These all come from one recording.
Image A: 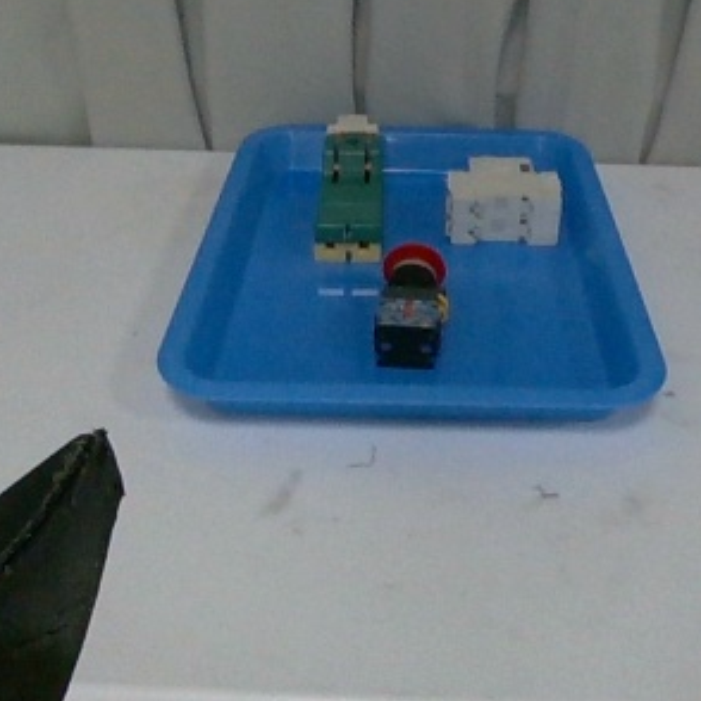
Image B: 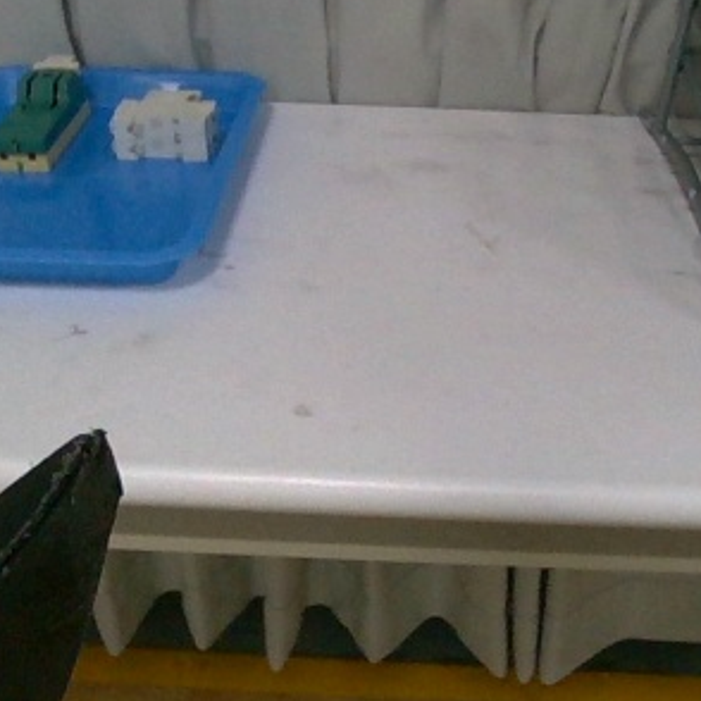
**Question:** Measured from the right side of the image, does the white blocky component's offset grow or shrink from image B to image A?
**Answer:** Shrink.

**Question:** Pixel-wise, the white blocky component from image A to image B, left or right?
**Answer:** Left.

